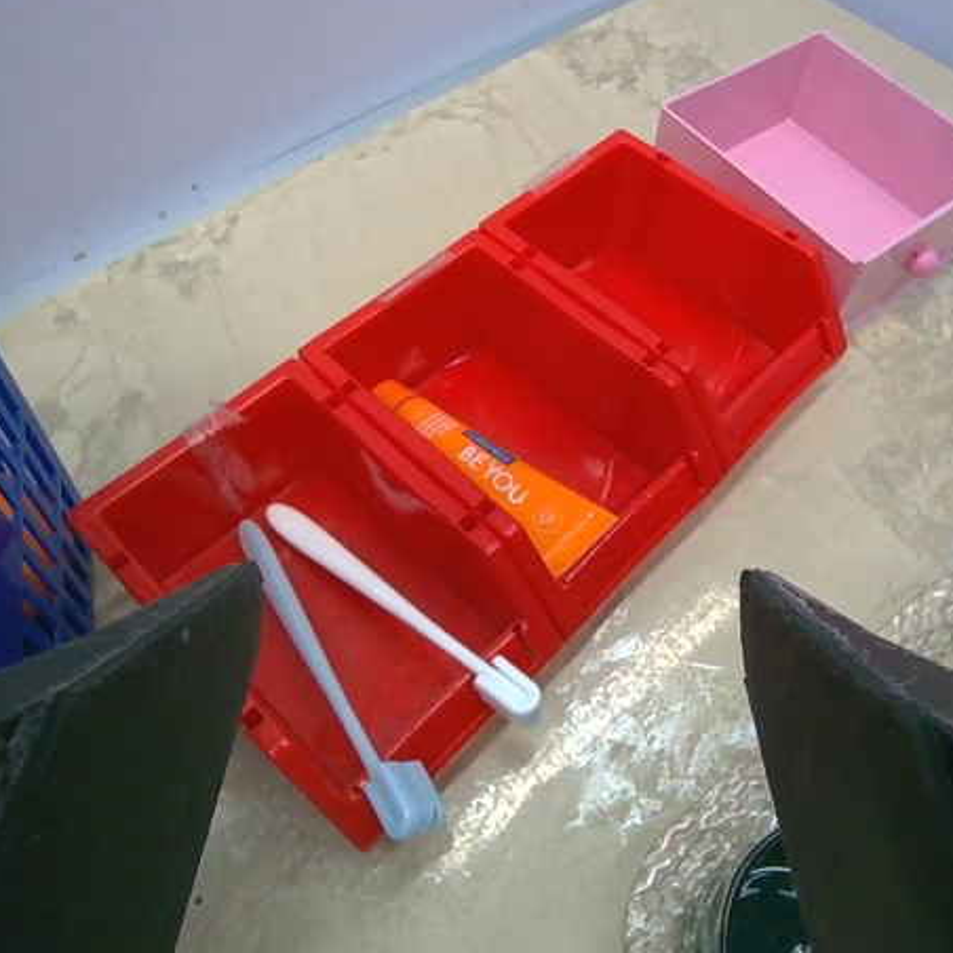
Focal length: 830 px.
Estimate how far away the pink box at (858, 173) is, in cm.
55.4
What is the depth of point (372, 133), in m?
0.593
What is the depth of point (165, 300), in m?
0.502
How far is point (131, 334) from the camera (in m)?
0.488
